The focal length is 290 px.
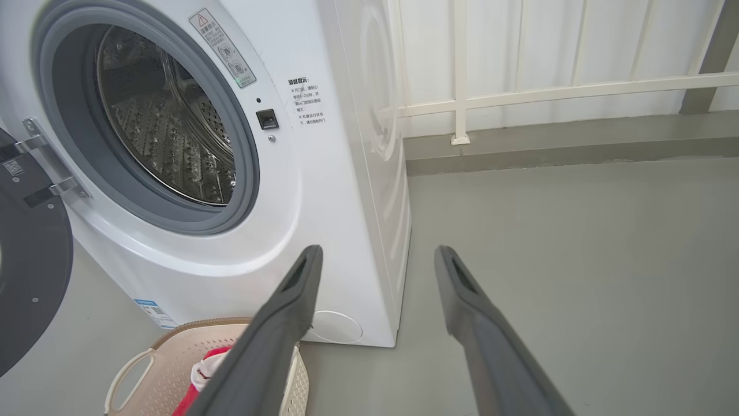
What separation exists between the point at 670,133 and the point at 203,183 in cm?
143.4

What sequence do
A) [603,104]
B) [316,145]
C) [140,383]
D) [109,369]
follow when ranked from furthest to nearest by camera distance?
[603,104] → [109,369] → [140,383] → [316,145]

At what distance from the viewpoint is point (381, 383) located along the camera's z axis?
0.50 m

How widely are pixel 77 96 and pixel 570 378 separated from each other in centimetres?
88.9

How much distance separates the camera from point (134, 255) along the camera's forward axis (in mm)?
518

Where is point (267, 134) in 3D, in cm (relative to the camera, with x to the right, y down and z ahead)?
(-12.2, -8.6, 34.8)

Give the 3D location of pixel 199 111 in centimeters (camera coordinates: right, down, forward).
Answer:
(-41.0, -22.8, 68.9)

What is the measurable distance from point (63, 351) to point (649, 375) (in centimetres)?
130.6

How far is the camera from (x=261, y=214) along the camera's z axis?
0.43 metres

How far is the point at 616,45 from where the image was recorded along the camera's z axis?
0.94m

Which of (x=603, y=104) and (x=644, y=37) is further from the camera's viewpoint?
(x=603, y=104)

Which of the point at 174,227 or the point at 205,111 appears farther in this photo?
the point at 205,111

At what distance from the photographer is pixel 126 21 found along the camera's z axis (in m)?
0.29

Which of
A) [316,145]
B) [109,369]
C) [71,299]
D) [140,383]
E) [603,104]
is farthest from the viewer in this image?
[603,104]

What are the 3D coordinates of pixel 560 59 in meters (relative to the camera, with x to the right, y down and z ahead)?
(0.692, -0.518, 0.984)

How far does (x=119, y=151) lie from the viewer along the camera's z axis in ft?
1.58

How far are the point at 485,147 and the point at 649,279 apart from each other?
2.113ft

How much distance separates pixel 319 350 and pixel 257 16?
570 mm

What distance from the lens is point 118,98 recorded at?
0.49 meters

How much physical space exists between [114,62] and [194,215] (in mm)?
289

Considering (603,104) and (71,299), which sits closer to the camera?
(71,299)

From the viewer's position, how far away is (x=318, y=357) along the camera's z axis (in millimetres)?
565

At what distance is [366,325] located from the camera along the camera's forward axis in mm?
504
